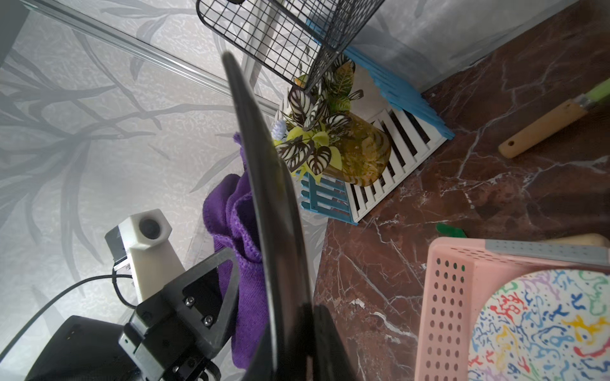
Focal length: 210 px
**Question:** Nearer to camera: point column 333, row 211, or point column 231, row 203?
**Answer:** point column 231, row 203

**Question:** Need the closer of point column 74, row 189 and point column 465, row 330 to the camera.
**Answer:** point column 465, row 330

**Question:** What's the distance from my viewpoint to point column 67, row 233? Answer in centimeters.
**Answer:** roughly 54.3cm

**Question:** I want to know how far point column 433, row 183 is from the camera. Answer in centimeters.
**Answer:** roughly 40.2cm

**Question:** Does point column 476, row 149 lie beyond 19cm of the camera? Reply YES or NO.
**Answer:** YES

**Question:** For the log: distance between point column 74, row 189 and point column 333, row 211? Answer in centimeters.
**Answer:** roughly 67.5cm

